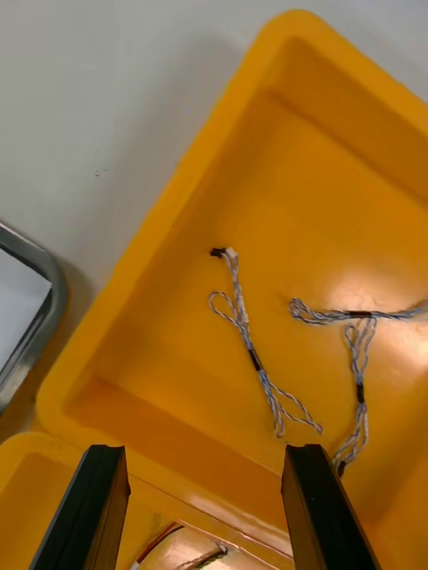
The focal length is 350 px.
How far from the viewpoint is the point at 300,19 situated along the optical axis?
0.214m

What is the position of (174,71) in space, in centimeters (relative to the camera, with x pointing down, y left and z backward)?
(-16.2, 2.4, -26.6)

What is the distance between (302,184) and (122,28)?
18.0cm

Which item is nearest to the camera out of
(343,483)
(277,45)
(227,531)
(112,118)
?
(277,45)

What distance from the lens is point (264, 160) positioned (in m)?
0.280

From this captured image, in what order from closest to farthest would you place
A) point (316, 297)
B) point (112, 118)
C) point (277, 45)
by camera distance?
point (277, 45)
point (112, 118)
point (316, 297)

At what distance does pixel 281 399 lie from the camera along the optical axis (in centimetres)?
30.2

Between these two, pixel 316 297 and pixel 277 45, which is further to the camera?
pixel 316 297

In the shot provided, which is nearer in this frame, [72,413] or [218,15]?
[72,413]

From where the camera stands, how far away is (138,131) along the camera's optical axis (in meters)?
0.269

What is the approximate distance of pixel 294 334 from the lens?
29.8cm

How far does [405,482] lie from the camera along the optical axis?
32.5 cm

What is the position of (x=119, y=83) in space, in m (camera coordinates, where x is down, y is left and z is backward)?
(-0.152, 0.066, -0.263)

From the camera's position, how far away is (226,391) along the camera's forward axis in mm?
299

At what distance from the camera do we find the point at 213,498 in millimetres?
242

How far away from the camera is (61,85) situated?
26.0 cm

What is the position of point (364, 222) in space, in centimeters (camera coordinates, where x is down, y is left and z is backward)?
(-5.2, -13.2, -29.2)

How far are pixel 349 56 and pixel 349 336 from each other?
8.20 inches

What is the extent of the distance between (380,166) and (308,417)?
0.724 feet

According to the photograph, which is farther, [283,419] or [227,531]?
[283,419]

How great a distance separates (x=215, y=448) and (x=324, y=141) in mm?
269

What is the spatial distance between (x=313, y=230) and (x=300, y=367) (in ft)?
0.383

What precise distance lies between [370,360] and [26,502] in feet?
1.051
